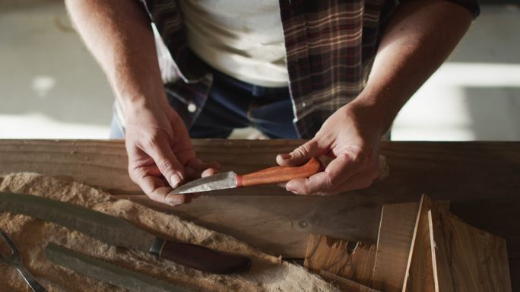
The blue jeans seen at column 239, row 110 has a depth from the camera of 107.6 centimeters.
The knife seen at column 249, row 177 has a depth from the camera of 79.2 centimeters.
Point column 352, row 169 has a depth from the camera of 79.7 centimeters.
